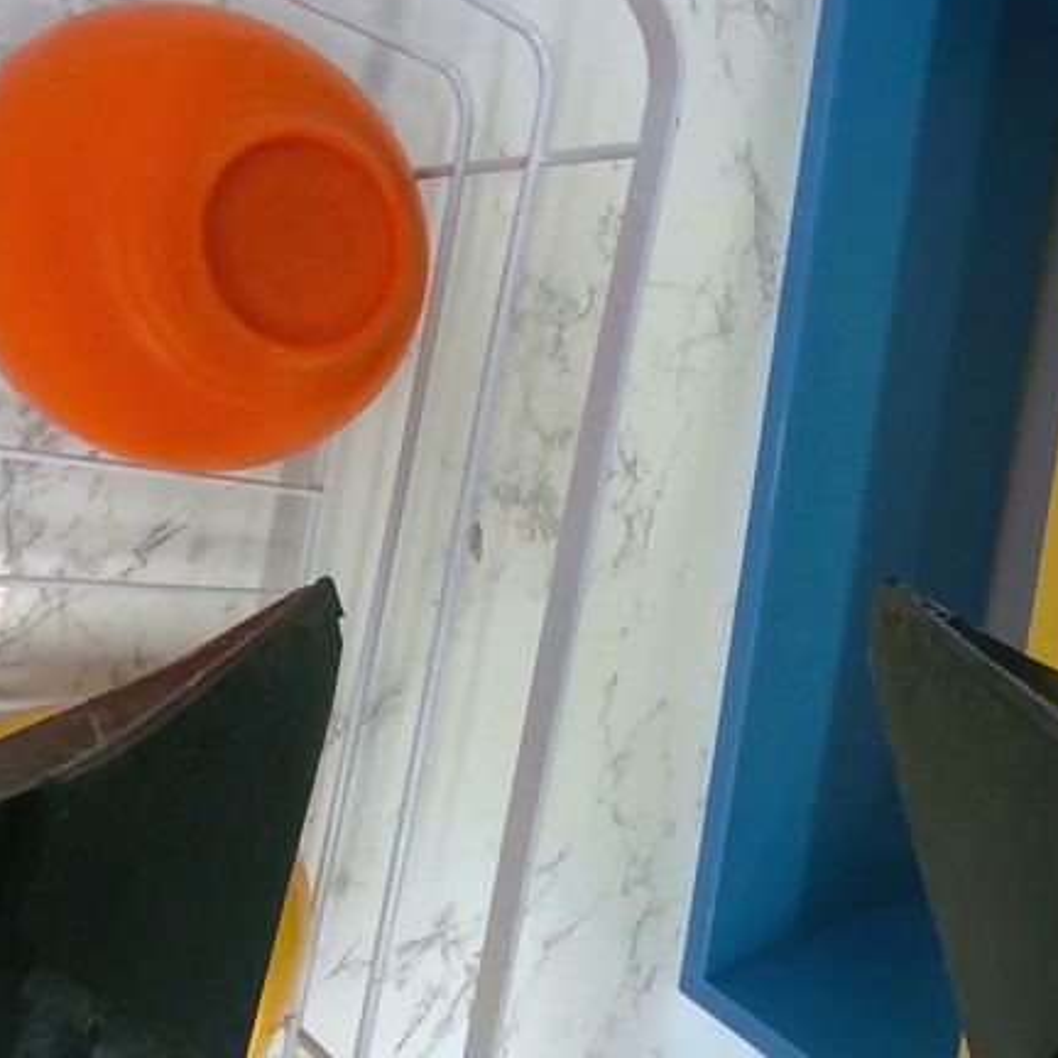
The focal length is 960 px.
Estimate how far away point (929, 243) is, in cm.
46.2
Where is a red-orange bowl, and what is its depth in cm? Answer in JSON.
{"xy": [184, 224], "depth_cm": 18.5}
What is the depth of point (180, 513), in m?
0.265
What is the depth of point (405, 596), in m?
0.315
